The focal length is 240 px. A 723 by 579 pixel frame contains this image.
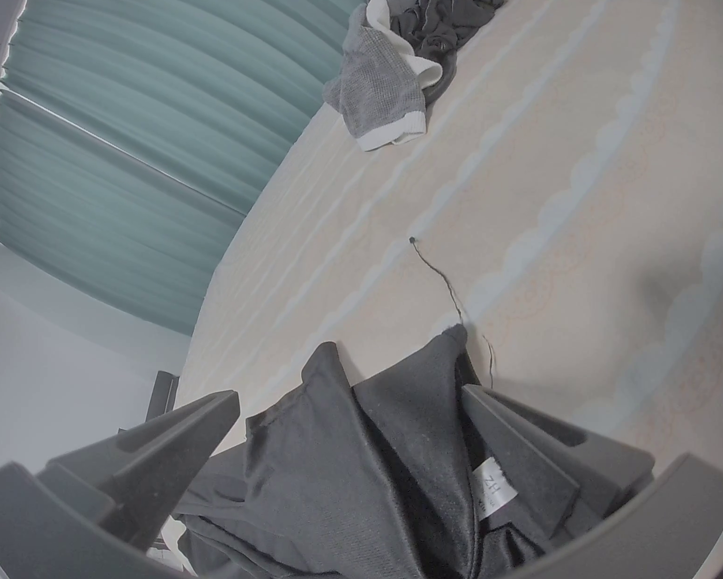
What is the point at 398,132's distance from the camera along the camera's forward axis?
0.23 meters

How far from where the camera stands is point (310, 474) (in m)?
0.15

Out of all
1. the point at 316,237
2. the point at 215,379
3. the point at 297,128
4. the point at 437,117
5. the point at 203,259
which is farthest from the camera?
the point at 203,259

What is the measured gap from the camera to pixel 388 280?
17.9 centimetres

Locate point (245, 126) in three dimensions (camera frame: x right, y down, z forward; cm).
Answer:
(-68.2, -96.8, 116.6)

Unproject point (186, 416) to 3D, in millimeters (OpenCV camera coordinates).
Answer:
(-54, 41, 60)

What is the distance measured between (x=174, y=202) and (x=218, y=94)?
797 millimetres

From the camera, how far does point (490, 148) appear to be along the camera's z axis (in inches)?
5.76

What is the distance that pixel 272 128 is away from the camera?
1216mm

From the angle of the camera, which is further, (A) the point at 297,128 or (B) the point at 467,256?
(A) the point at 297,128

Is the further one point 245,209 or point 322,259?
point 245,209

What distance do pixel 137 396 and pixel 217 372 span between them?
2228mm

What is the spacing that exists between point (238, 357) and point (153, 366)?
2.37m

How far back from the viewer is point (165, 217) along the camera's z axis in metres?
1.40

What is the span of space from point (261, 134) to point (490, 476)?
165.6cm

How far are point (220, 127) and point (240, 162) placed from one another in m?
0.25

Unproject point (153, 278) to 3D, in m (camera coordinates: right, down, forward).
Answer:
(-1.808, -0.070, 1.684)

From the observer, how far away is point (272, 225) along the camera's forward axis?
0.55 m

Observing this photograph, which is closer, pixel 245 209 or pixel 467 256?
pixel 467 256

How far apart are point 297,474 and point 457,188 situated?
0.24 meters

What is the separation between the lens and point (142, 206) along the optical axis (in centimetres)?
128.1

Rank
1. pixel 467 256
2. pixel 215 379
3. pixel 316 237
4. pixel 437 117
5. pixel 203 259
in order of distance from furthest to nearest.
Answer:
1. pixel 203 259
2. pixel 215 379
3. pixel 316 237
4. pixel 437 117
5. pixel 467 256

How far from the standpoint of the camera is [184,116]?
100.6cm
